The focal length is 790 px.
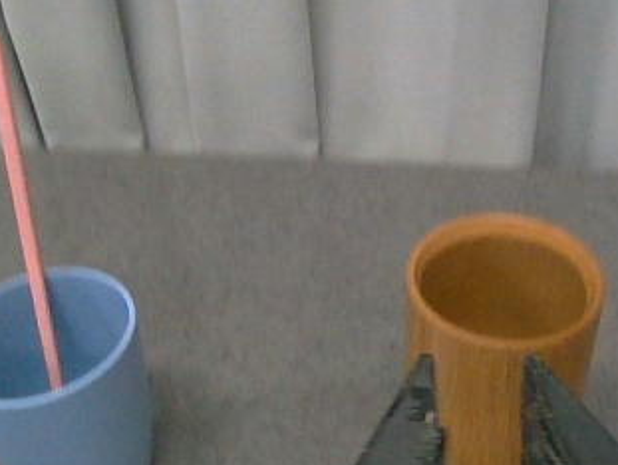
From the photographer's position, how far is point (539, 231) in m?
0.349

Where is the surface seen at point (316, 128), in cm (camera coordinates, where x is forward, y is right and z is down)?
(63.4, 0.8, -8.4)

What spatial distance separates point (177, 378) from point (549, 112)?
1.168 feet

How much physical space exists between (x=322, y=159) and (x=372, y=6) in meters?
0.127

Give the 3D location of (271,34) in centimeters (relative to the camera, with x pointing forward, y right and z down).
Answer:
(56.8, -2.6, -14.2)

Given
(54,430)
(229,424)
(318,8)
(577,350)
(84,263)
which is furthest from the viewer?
(318,8)

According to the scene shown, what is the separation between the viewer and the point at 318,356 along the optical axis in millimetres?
466

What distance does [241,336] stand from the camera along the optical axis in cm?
48.3

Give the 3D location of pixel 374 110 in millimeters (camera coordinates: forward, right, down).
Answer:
(618, 52, -96)

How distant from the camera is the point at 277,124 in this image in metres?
0.619

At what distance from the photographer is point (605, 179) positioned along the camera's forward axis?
0.593 metres

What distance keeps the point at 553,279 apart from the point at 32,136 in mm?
464

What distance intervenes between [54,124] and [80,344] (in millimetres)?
300

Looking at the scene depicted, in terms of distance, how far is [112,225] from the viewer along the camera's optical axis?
578mm

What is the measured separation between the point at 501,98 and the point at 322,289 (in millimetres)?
205

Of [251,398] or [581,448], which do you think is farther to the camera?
[251,398]

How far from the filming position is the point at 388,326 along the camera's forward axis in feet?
1.581

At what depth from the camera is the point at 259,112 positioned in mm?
613

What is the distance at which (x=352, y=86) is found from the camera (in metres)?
0.614

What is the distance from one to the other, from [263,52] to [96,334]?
0.267m

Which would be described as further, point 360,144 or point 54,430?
point 360,144

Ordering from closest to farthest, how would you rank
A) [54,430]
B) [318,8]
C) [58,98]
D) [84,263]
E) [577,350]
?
1. [577,350]
2. [54,430]
3. [84,263]
4. [318,8]
5. [58,98]

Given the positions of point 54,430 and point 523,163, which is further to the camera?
point 523,163
